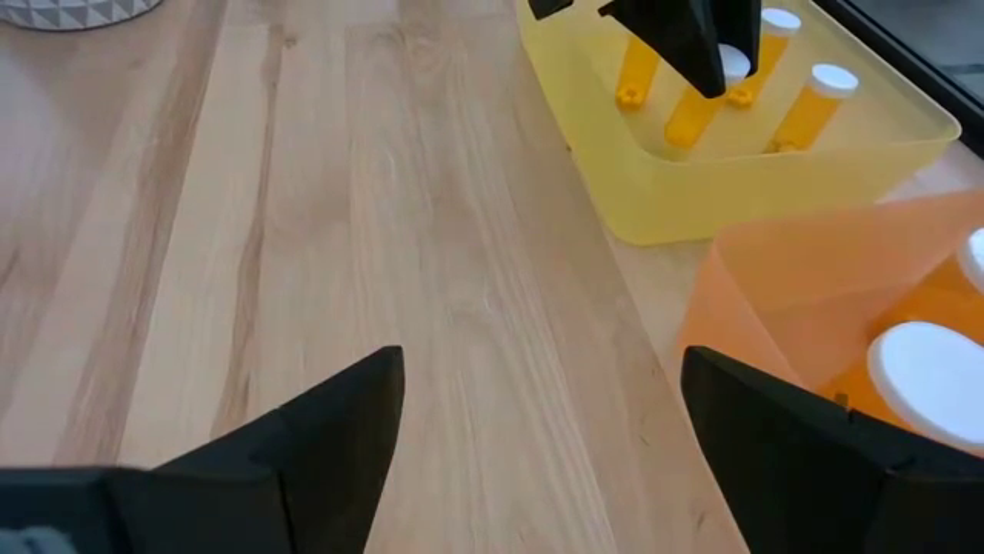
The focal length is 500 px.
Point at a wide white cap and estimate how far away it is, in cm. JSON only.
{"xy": [832, 79], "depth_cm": 28.5}
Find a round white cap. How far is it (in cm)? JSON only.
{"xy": [924, 359], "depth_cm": 17.0}
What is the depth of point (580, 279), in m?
0.265
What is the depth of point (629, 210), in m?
0.266
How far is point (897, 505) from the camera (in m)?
0.056
